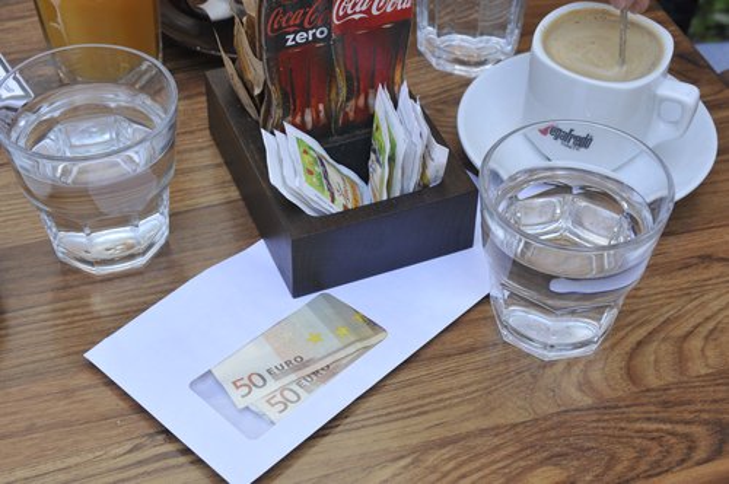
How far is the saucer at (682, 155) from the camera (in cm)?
67.1
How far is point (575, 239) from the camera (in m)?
0.520
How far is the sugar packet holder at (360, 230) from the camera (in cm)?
64.1
